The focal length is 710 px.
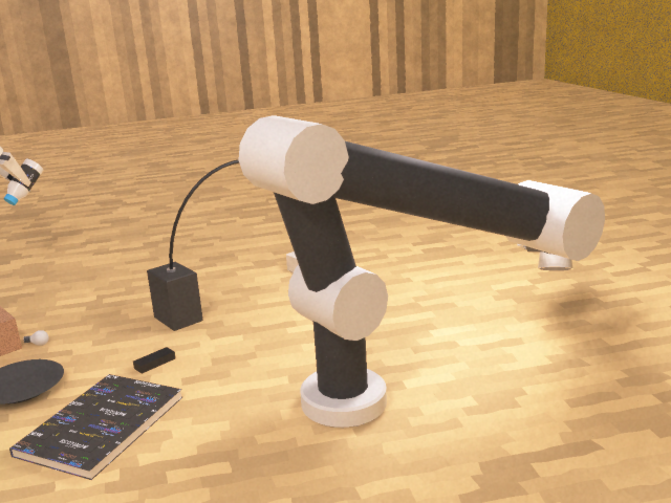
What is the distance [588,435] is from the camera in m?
1.048

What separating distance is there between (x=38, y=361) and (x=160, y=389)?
286mm

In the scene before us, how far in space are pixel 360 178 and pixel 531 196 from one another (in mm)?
281

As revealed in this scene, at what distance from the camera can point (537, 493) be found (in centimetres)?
93.7

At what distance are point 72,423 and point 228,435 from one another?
25.1 centimetres

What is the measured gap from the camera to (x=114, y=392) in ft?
3.908

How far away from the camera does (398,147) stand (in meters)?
2.911

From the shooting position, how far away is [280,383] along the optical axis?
122.6 cm

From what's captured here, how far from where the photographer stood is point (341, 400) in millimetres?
1100

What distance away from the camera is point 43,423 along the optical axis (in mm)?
1112

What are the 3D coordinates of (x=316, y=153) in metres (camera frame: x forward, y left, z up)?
(0.925, 0.025, 0.127)

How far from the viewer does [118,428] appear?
109.1cm

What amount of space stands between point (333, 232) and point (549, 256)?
56.2 cm

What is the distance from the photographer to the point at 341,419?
1.083 m

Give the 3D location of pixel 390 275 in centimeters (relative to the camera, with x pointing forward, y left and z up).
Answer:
(165.2, -12.7, -5.4)

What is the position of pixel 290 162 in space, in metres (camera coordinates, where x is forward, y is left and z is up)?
(0.904, 0.057, 0.113)

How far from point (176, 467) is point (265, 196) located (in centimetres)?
141.2
